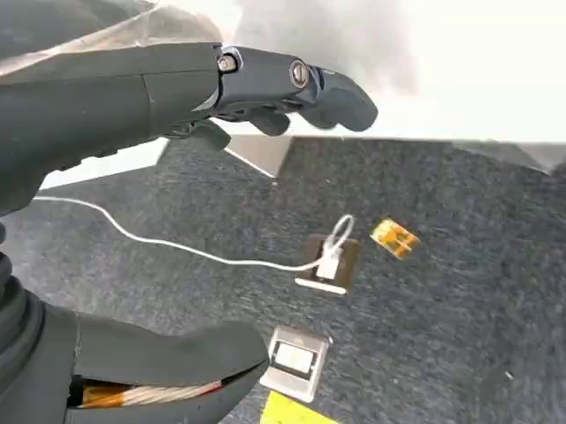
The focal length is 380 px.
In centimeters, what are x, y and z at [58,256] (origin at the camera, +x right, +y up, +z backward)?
(-71.1, -14.2, -116.2)

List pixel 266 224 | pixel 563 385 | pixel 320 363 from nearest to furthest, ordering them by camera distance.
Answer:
pixel 563 385 → pixel 320 363 → pixel 266 224

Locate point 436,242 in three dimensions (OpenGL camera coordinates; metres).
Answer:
(0.284, -0.057, -0.716)

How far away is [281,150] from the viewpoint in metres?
0.961

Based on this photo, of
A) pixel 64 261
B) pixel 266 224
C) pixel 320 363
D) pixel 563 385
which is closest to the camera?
pixel 563 385

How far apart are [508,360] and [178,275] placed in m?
0.693

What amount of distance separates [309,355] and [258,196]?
0.407 m

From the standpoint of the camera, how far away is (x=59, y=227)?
4.071ft

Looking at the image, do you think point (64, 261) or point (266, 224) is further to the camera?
point (64, 261)

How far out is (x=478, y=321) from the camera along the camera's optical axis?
0.621 metres

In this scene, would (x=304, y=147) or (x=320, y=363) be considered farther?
(x=304, y=147)

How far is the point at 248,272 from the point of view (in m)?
0.844

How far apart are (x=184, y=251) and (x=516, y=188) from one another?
2.411 ft

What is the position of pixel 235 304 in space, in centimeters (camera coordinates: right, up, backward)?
(-10.4, -20.0, -81.5)

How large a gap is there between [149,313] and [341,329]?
18.77 inches

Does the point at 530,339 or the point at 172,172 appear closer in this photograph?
the point at 530,339

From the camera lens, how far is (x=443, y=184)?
2.533ft

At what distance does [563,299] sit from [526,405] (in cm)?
17.2

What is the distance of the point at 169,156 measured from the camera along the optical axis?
1189mm

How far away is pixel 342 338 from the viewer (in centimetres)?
68.9

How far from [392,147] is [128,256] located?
743 mm

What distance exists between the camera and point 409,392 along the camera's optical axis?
1.981 feet

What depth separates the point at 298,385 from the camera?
2.218ft
